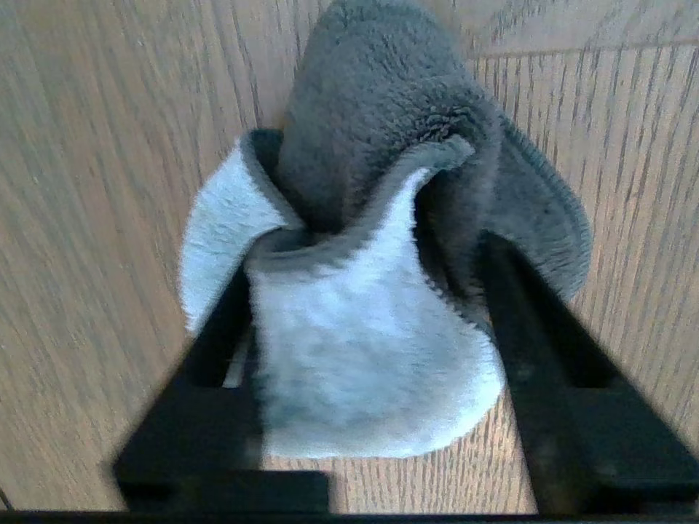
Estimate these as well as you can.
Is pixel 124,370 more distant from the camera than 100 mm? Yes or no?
Yes.
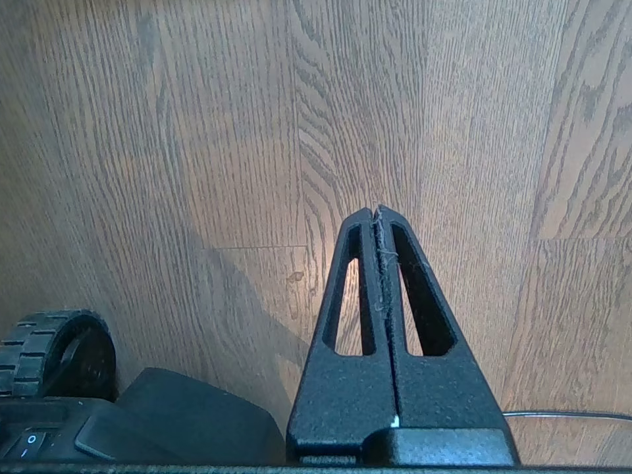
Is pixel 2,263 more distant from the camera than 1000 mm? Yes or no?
No.
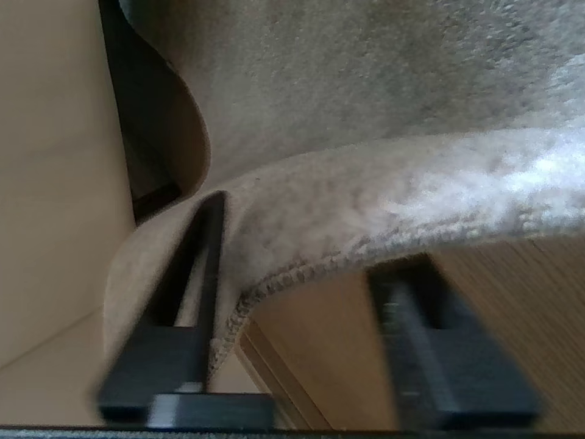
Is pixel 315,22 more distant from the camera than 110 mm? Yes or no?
Yes.
